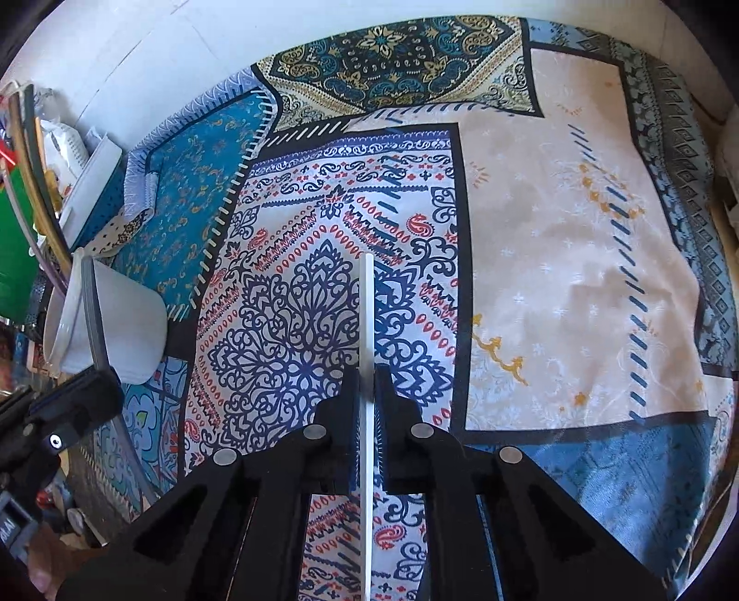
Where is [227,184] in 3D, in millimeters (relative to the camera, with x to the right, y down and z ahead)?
(-119, -108, 218)

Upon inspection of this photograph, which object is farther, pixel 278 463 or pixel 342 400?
pixel 342 400

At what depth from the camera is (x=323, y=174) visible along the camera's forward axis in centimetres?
18.4

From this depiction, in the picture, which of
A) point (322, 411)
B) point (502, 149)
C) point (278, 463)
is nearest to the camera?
point (278, 463)

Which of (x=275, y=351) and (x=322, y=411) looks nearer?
(x=322, y=411)

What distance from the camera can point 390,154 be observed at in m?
0.173

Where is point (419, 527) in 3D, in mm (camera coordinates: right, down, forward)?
(28, 106, 104)

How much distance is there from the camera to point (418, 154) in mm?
167

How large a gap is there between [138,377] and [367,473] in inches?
7.39

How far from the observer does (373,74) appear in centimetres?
19.2

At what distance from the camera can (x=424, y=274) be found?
0.454 feet

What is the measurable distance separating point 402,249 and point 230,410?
137 mm

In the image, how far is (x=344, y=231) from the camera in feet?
0.538

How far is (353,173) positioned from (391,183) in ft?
0.101

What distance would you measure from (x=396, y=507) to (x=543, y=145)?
0.767 ft

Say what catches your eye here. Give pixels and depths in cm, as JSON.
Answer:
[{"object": "white stick", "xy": [366, 315], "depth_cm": 13.3}]

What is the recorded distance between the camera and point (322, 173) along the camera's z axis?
184 millimetres

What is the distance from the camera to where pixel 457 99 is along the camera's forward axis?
0.174 metres
